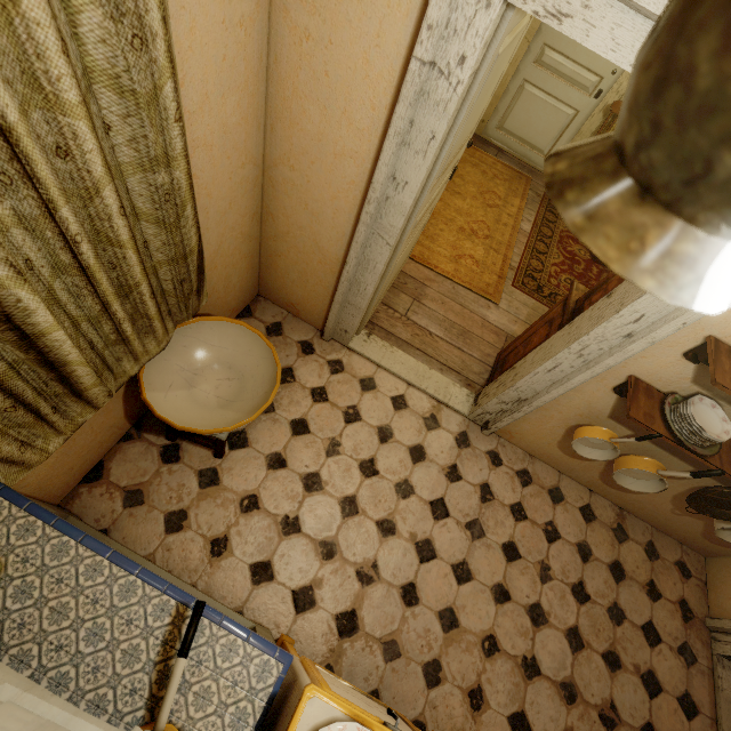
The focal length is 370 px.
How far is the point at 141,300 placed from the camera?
151 centimetres

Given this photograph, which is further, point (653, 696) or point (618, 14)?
point (653, 696)

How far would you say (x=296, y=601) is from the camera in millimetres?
2031

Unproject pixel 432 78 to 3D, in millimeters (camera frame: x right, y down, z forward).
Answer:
(249, -1071, 1362)

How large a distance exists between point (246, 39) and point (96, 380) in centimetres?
144

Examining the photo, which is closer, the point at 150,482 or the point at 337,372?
the point at 150,482

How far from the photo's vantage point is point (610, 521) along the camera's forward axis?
283cm

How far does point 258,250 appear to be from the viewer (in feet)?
8.25

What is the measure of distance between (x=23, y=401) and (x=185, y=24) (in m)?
1.35

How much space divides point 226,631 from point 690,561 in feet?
11.4

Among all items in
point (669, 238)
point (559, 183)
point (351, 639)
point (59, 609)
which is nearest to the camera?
point (669, 238)

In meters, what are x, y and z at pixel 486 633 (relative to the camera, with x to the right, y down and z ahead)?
(0.73, 1.63, 2.22)

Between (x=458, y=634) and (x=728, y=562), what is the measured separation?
7.40 feet

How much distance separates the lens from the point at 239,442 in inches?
92.4

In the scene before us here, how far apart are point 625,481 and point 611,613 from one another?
38.0 inches

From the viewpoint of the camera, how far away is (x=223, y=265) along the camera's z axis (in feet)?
7.16

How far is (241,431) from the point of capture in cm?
238

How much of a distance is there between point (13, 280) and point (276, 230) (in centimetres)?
155

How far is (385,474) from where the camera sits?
251 cm

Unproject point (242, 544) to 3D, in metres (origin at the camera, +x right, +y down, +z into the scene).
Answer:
(-0.70, 1.02, 2.09)

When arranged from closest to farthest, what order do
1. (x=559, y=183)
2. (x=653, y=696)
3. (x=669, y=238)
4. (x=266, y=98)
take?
1. (x=669, y=238)
2. (x=559, y=183)
3. (x=266, y=98)
4. (x=653, y=696)

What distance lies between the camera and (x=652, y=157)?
0.25 m

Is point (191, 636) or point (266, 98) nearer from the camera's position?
point (191, 636)
